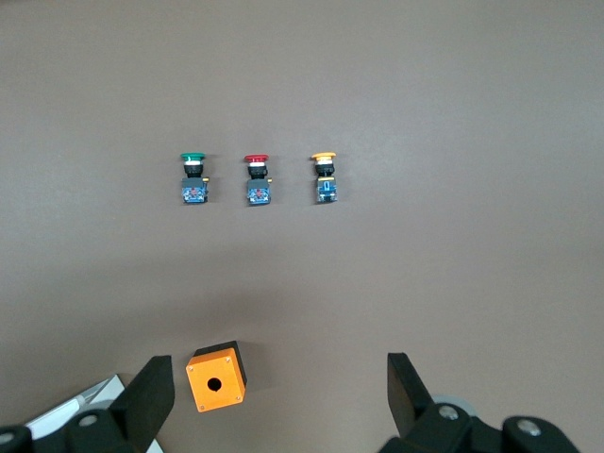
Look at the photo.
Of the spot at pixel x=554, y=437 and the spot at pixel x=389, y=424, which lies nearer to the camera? the spot at pixel x=554, y=437
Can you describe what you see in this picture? Three small push-button switches with green, red and yellow tops are lined up on a plain grey surface, with an orange and black box that has a hole in it nearby and black gripper parts at the bottom edge.
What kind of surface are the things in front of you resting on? A plain, smooth grey surface
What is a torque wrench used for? It is used to tighten a bolt or nut to a specific torque.
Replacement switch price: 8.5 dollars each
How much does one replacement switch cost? 8.5 dollars
